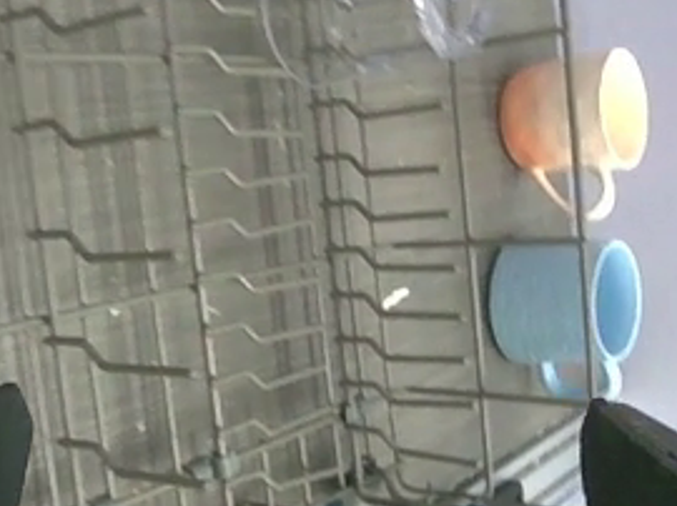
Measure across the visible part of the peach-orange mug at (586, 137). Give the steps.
Real span ≈ 11.2 cm
Edge pixels: (509, 152), (647, 126)
Span in pixels = √((647 - 509)² + (152 - 126)²) = 140 px
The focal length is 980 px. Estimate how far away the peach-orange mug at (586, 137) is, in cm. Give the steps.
Distance from the camera = focal length × real span / span in pixels = 980 × 11.2 / 140 = 78.4 cm
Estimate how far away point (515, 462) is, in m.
0.80
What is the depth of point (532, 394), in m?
0.81
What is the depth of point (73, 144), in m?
0.46
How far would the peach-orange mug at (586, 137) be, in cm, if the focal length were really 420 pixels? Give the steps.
Distance from the camera = focal length × real span / span in pixels = 420 × 11.2 / 140 = 33.6 cm
